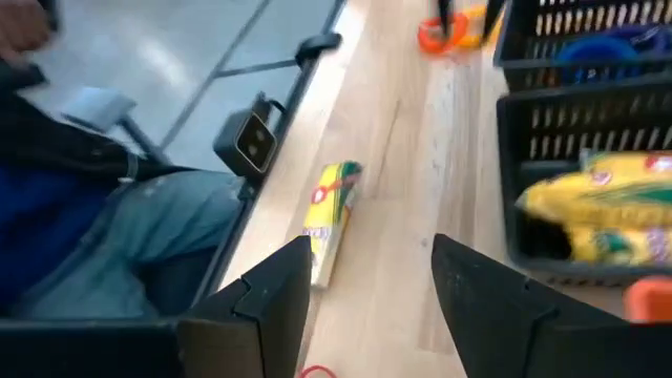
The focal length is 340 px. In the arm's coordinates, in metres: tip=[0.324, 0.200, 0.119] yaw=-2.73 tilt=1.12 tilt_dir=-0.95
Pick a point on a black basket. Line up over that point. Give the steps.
Black basket: pixel (605, 117)
Spot straight below the gripper: (436, 348)
Error right in the image ≈ 0.124 m
Error up in the image ≈ 0.104 m
Image right, in the arm's axes = (cos(yaw), sin(yaw)) = (cos(-2.73), sin(-2.73)) = (-0.916, -0.400)
Image up, in the arm's axes = (-sin(yaw), cos(yaw)) = (0.400, -0.916)
Move = error right * image right + error up * image up = 0.124 * (-0.916, -0.400) + 0.104 * (0.400, -0.916) = (-0.072, -0.145) m
Goal = tip + move = (0.324, 0.200) + (-0.072, -0.145) = (0.252, 0.055) m
Length of the move = sqrt((-0.072)^2 + (-0.145)^2) = 0.162 m
Lined up before moving (within 0.02 m)? 0.162 >= 0.02, so no
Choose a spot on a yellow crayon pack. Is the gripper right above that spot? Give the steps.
Yellow crayon pack: pixel (334, 192)
Spot straight below the gripper: (436, 348)
Error right in the image ≈ -0.046 m
Error up in the image ≈ 0.101 m
Image right, in the arm's axes = (cos(yaw), sin(yaw)) = (cos(-2.73), sin(-2.73)) = (-0.916, -0.400)
Image up, in the arm's axes = (-sin(yaw), cos(yaw)) = (0.400, -0.916)
Move = error right * image right + error up * image up = -0.046 * (-0.916, -0.400) + 0.101 * (0.400, -0.916) = (0.083, -0.074) m
Goal = tip + move = (0.324, 0.200) + (0.083, -0.074) = (0.407, 0.126) m
Length of the move = sqrt(0.083^2 + (-0.074)^2) = 0.111 m
Lined up (within 0.02 m)? 0.111 >= 0.02, so no
